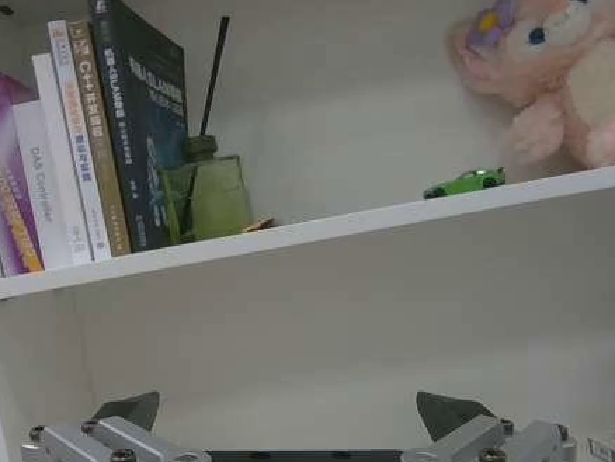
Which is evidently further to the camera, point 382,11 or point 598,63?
point 382,11

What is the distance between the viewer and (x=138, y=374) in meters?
0.712

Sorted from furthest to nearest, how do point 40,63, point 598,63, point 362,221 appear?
point 598,63, point 40,63, point 362,221

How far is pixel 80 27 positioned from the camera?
0.537m

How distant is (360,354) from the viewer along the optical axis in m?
0.731

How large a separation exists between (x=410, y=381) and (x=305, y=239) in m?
0.338

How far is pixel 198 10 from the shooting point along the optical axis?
28.79 inches

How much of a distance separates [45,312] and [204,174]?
0.247 meters

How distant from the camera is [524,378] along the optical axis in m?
0.743

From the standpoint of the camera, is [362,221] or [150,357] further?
[150,357]

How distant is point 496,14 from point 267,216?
0.367 meters

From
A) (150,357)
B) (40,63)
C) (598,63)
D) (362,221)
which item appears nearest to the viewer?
(362,221)

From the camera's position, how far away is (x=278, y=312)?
0.726 metres

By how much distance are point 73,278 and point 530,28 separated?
57.1cm

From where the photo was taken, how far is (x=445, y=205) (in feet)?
1.642

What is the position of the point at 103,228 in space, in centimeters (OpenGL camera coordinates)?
(-20.1, 0.3, -53.1)

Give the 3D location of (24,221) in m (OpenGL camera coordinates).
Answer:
(-0.283, 0.010, -0.533)

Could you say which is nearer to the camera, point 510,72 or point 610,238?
point 510,72

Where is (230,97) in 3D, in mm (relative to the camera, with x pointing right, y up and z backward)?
(-101, 173, -732)

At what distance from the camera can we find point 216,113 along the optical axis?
2.397 ft

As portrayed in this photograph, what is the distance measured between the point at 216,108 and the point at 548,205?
45.0cm

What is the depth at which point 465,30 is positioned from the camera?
0.731m

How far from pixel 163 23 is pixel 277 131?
0.204 meters
